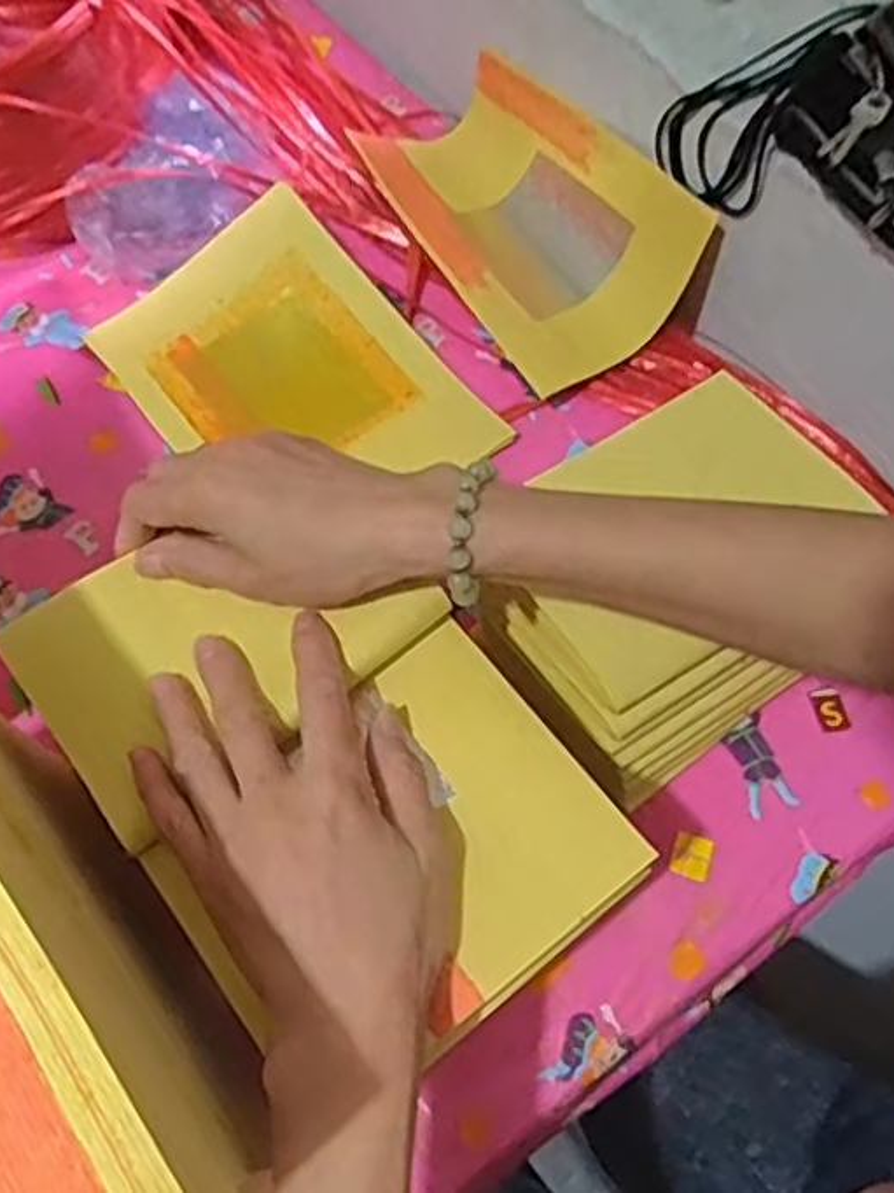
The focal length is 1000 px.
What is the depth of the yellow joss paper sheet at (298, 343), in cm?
61.2
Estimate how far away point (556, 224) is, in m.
0.595
